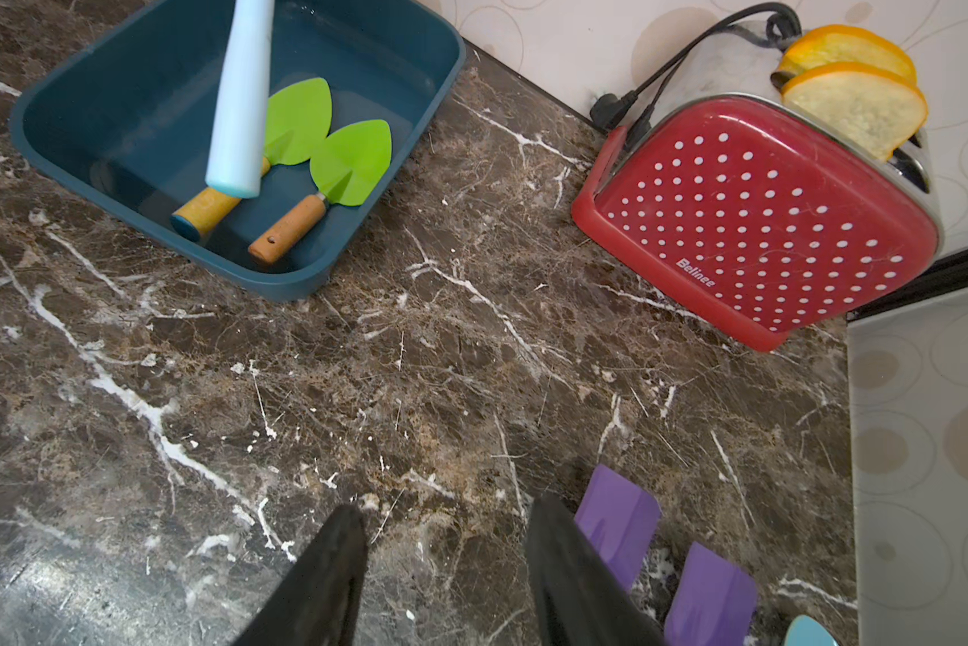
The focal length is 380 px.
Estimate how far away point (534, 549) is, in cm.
9.2
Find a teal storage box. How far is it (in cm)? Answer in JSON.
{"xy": [109, 124], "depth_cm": 33.5}
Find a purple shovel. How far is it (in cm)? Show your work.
Pixel: (713, 606)
Endpoints: (677, 592), (751, 618)
Size in the image = sqrt((751 - 677)^2 + (618 - 592)^2) = 78 px
True size: about 6.8 cm
Depth = focal length * true size / size in the image = 380 * 6.8 / 78 = 33.1 cm
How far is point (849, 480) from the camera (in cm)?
42.4
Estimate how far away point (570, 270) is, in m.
0.434
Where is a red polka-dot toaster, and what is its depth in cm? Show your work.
Pixel: (743, 207)
Endpoints: (706, 320), (812, 119)
Size in the image = sqrt((812 - 706)^2 + (320 - 119)^2) = 227 px
True size: about 20.5 cm
Depth = focal length * true size / size in the image = 380 * 20.5 / 227 = 34.3 cm
